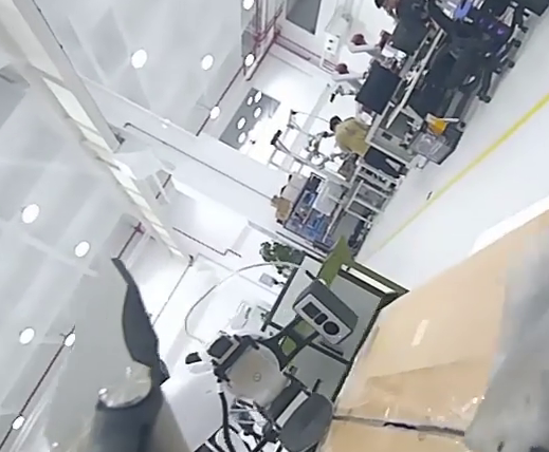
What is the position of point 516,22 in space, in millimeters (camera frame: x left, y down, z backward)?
(-1961, -1704, -3952)

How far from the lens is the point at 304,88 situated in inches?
243.80

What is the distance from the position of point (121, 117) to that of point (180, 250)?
187.4cm

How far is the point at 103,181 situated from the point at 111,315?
6.508 meters

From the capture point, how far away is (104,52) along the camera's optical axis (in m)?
5.180

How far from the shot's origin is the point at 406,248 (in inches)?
163.94

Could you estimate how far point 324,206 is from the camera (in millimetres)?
5879

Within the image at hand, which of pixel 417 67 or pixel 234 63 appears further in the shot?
pixel 234 63

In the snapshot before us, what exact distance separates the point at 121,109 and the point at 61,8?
126.7 centimetres

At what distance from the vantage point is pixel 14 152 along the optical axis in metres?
5.045

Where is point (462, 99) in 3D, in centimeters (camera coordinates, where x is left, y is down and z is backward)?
(-166.0, -116.0, -442.2)

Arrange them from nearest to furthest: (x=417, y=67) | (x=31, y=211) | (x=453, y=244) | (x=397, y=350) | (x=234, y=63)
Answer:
(x=397, y=350)
(x=453, y=244)
(x=417, y=67)
(x=31, y=211)
(x=234, y=63)

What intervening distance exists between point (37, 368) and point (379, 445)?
284.39 inches

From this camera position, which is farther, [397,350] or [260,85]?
[260,85]

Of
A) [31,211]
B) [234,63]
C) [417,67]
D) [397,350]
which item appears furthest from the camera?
[234,63]

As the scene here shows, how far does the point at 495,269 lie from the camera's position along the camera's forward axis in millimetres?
274

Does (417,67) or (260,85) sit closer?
(417,67)

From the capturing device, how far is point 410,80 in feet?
14.107

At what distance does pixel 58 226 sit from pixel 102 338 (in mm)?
6340

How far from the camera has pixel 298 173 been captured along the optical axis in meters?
5.997

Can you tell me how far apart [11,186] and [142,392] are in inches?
222.78

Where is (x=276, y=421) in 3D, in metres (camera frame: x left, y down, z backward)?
(0.002, 0.187, -0.481)

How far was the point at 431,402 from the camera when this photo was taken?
0.881 feet
